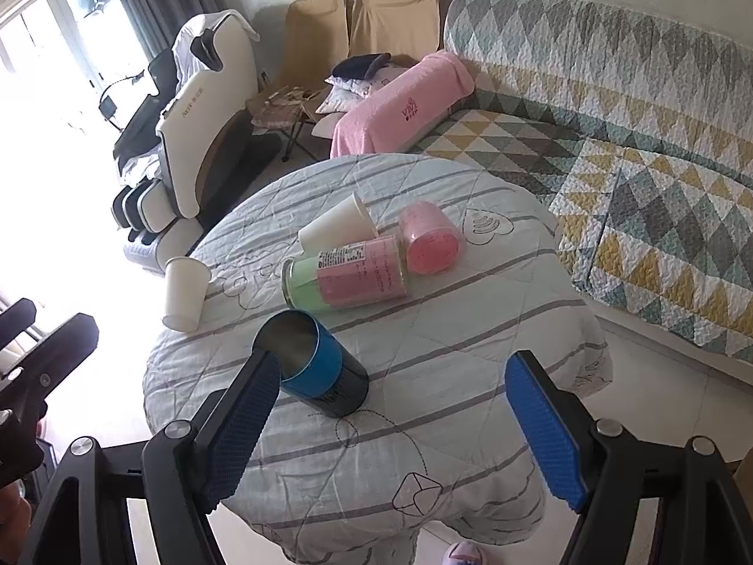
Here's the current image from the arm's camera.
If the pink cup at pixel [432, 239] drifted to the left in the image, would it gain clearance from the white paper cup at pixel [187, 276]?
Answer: no
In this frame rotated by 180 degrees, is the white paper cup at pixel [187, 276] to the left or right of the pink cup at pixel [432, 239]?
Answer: right
